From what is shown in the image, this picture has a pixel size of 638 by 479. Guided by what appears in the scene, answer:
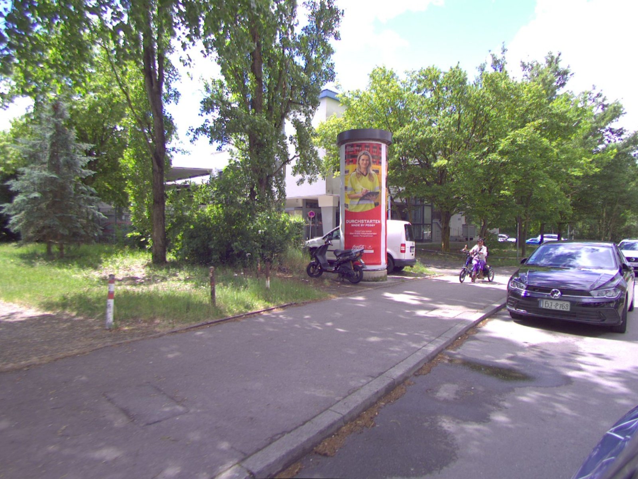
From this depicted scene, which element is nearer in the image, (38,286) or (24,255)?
(38,286)

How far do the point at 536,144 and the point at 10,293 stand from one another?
2037 centimetres

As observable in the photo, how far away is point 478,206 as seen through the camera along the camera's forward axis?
20.4 meters

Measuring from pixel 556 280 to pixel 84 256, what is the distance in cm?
1386

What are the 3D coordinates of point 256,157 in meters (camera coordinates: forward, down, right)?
(11.99, -2.42, -1.91)

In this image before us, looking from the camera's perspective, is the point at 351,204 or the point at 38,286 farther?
the point at 351,204

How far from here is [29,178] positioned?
13395mm

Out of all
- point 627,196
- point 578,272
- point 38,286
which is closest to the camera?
point 578,272

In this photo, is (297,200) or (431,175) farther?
(297,200)

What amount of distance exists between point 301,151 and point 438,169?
9.61 m

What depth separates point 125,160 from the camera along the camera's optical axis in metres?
12.6

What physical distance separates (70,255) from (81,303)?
30.3 ft

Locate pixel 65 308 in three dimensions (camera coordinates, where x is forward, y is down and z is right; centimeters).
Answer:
(617, 106, -405)

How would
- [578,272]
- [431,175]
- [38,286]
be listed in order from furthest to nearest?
[431,175]
[38,286]
[578,272]

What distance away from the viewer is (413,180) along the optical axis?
2372 centimetres

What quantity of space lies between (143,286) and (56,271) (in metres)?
3.48

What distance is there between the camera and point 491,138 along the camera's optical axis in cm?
1925

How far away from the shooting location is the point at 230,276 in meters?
10.1

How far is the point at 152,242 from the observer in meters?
13.1

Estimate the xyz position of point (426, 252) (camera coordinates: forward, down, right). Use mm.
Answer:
(22946, 678, 6106)

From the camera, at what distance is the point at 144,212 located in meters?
13.9

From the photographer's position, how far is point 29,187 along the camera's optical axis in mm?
13585

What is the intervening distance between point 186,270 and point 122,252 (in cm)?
565
